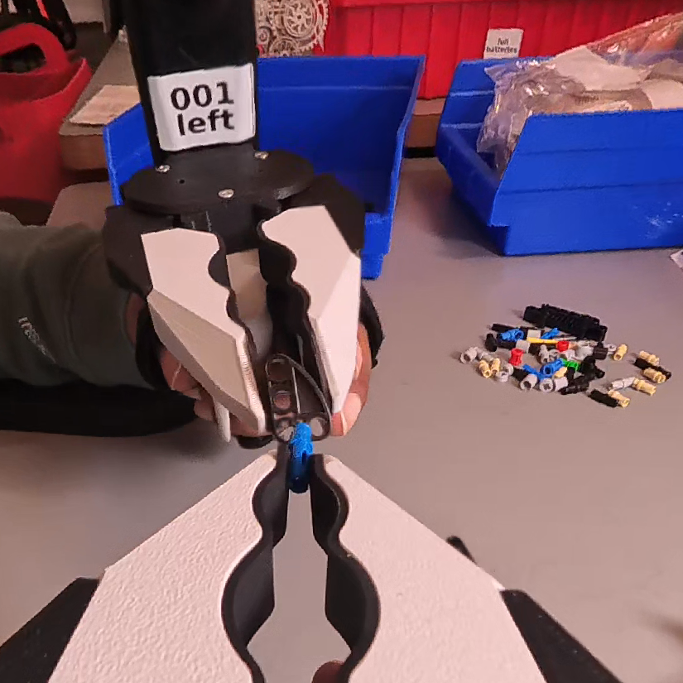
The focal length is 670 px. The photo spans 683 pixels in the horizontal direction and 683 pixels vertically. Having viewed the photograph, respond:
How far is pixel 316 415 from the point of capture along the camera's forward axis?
0.173m

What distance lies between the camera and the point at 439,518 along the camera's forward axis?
0.307m

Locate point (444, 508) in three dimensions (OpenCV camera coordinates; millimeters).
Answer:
(50, 84, 312)

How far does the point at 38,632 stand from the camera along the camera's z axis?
0.254 ft

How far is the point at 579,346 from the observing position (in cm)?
43.9

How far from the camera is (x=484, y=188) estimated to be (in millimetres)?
582

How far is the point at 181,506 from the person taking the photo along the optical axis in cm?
31.3

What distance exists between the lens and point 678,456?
0.350 meters

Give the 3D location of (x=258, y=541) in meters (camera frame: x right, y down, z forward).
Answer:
(-0.013, 0.032, 0.098)

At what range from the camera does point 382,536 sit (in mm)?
102

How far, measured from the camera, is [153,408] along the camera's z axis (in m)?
0.368

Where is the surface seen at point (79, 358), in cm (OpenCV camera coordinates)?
(-14.0, 1.4, 35.7)
